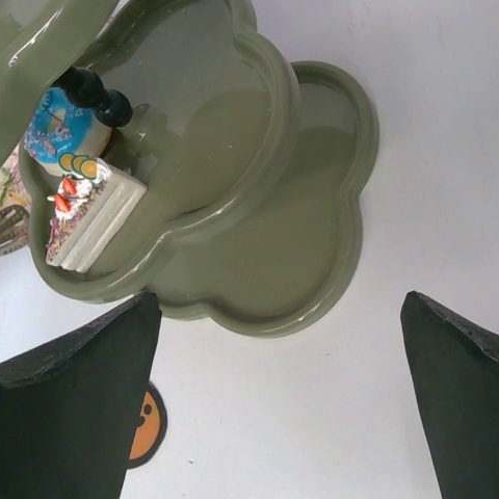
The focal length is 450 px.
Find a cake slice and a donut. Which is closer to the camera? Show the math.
Cake slice: at (99, 194), depth ≈ 27.1 cm
Donut: at (66, 129), depth ≈ 29.9 cm
Comparison: 27.1 < 29.9
Answer: cake slice
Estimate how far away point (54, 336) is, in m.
0.491
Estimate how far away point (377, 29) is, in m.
0.393
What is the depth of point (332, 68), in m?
0.389
